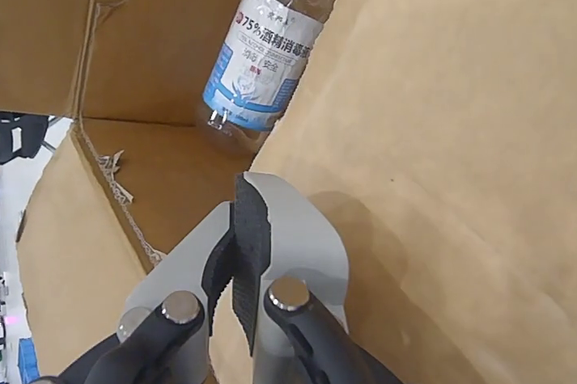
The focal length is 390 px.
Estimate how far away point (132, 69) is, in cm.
29.6
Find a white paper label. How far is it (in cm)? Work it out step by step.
Location: (263, 58)
Edges: (234, 121), (285, 5)
Span in pixels = √((285 - 234)² + (121 - 5)²) = 127 px
True span ≈ 8.6 cm
Distance from the camera = focal length · true span / span in pixels = 390 · 8.6 / 127 = 26.4 cm
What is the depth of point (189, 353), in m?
0.085
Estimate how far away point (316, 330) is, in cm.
7.7
